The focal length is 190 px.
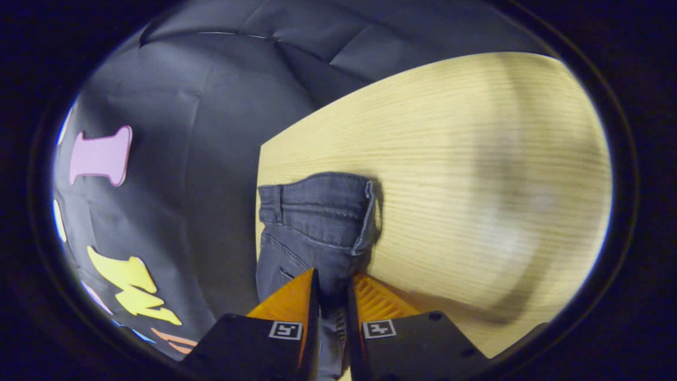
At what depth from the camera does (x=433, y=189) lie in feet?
0.271

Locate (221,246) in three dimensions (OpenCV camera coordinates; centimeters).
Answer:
(-29.9, 16.2, 39.3)

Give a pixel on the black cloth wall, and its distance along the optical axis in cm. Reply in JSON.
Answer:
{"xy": [188, 125], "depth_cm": 32.4}

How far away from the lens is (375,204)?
0.371 feet

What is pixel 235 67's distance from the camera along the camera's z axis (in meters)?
0.337

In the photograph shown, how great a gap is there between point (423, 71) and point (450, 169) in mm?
68

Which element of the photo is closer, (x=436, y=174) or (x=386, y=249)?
(x=436, y=174)

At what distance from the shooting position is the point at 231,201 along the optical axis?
0.415m

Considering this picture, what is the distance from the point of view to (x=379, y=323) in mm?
59

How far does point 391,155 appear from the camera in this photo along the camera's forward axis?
0.348ft

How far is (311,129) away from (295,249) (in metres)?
0.142

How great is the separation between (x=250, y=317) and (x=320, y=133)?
0.177 meters

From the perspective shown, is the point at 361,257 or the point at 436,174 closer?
the point at 436,174

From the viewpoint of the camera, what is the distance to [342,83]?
0.558m

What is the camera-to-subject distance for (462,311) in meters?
0.057

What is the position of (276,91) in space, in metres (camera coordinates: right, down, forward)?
(-0.161, -0.302, 0.418)

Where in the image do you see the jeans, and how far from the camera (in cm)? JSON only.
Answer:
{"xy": [317, 218], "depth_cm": 13.4}

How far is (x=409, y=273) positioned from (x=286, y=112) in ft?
1.626

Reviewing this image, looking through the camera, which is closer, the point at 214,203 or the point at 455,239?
the point at 455,239
